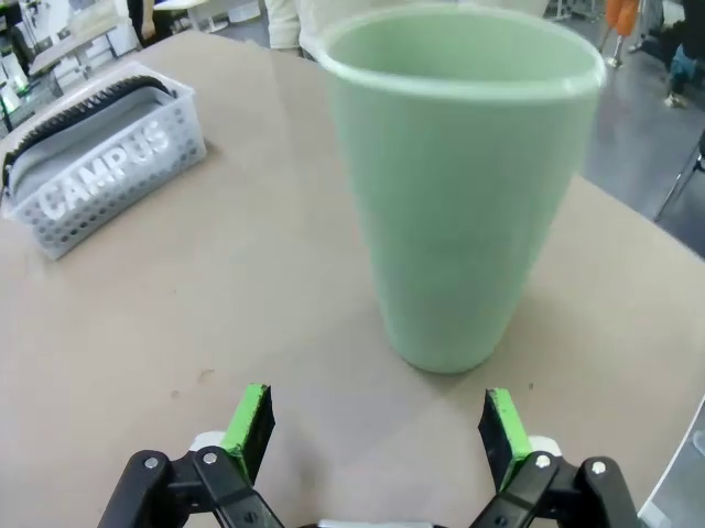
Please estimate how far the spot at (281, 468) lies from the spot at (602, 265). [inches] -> I'd say 8.4 in.
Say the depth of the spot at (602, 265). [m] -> That's 0.212 m.
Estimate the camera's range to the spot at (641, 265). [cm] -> Close to 20.7 cm.
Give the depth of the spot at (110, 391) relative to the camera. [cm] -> Close to 20.9 cm.
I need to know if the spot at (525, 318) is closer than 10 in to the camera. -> Yes
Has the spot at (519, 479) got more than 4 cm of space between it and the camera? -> Yes
